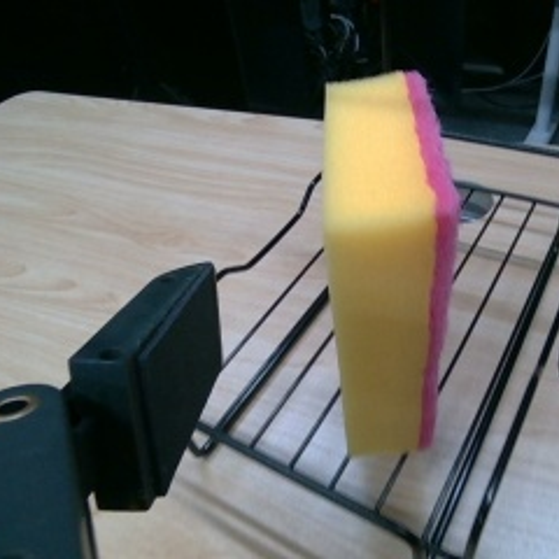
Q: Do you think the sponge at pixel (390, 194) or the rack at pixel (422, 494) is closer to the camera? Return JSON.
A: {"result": "sponge"}
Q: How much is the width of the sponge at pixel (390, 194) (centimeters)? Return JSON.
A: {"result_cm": 2.8}
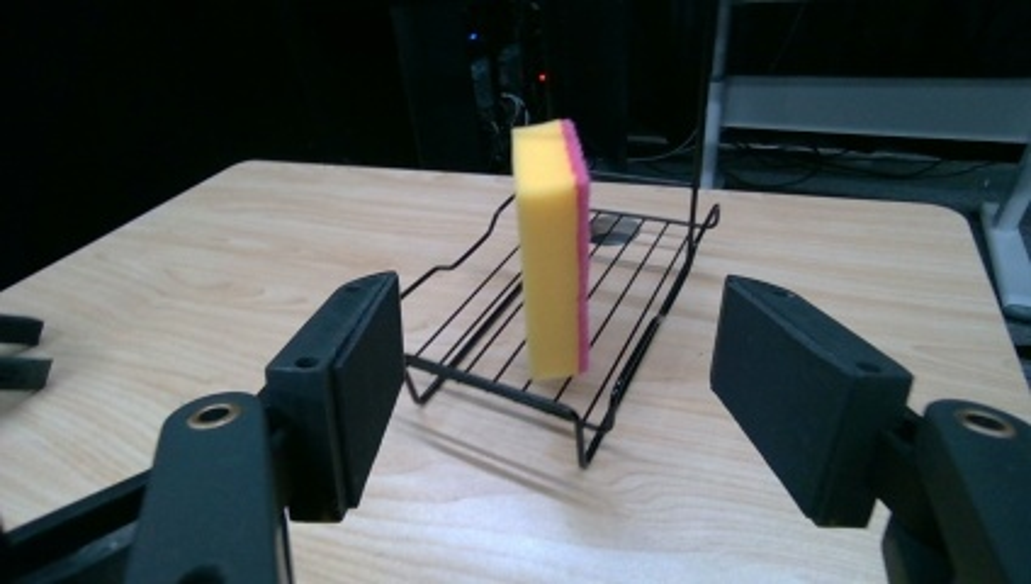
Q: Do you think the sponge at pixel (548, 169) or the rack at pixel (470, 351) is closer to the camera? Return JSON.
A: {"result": "sponge"}
